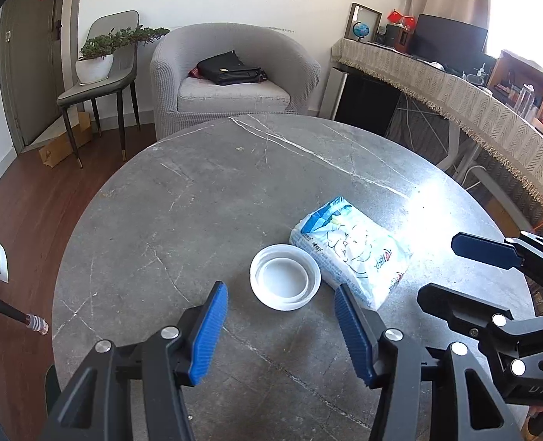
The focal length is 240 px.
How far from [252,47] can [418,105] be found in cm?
109.3

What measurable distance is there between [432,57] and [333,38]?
0.669 meters

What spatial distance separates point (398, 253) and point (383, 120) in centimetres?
163.7

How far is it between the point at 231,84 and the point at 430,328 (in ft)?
3.680

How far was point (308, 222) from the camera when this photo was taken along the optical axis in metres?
0.151

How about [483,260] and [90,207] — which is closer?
[483,260]

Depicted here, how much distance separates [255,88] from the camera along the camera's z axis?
3.107ft

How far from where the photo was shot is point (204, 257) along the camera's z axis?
143 mm

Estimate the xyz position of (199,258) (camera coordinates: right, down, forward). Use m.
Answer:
(-0.045, 0.023, 0.142)

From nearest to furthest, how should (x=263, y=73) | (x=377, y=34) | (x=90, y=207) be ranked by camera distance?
(x=90, y=207)
(x=263, y=73)
(x=377, y=34)

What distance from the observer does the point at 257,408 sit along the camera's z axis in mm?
86

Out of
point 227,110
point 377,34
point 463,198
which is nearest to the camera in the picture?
point 463,198

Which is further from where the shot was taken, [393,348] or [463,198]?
[463,198]

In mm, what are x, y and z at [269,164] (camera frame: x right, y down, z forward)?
(-2, -54, 226)

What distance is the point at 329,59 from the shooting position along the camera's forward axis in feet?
4.365

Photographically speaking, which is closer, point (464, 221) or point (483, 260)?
point (483, 260)

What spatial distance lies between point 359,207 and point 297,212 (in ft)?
0.200

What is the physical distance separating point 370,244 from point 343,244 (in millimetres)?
18

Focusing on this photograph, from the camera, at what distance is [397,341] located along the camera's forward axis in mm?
67

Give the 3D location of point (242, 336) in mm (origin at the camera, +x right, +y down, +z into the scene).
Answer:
(-15, 60, 112)

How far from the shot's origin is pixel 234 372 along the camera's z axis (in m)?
0.098

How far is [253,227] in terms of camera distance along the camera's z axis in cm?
16.6

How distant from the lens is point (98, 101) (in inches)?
44.02
